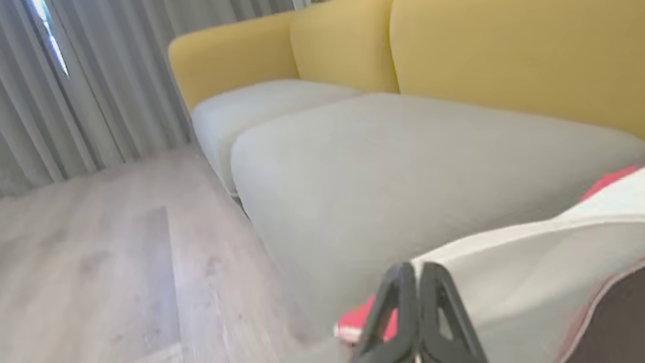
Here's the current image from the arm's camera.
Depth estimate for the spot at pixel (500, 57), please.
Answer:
Around 106.6cm.
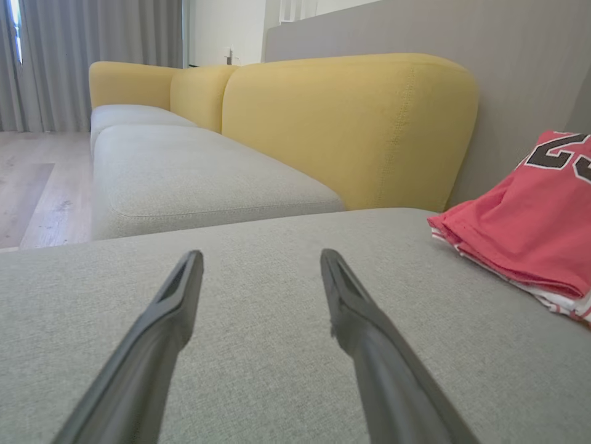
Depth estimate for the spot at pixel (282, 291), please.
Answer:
Around 26.6cm.
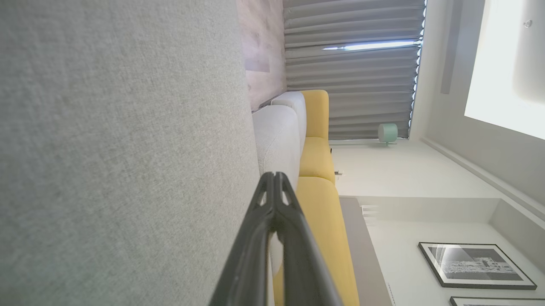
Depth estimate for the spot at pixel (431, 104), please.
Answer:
Around 315.4cm.
